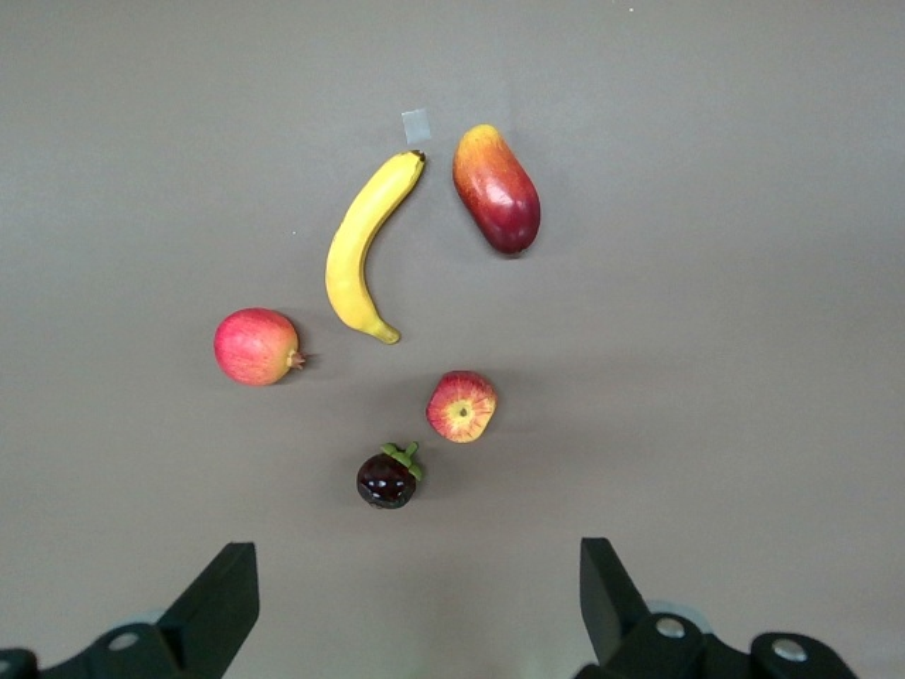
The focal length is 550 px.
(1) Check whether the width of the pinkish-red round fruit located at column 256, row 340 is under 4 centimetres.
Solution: nope
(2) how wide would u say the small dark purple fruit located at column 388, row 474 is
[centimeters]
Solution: around 6.5 centimetres
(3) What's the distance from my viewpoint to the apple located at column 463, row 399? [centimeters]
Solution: around 52.7 centimetres
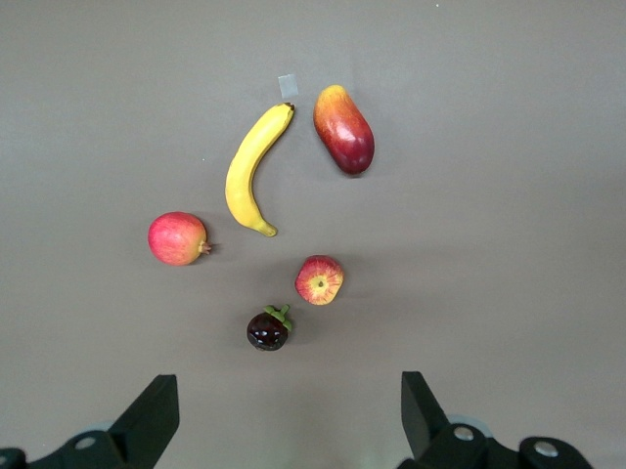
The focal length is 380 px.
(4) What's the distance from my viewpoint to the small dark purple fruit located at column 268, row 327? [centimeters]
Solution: around 55.4 centimetres
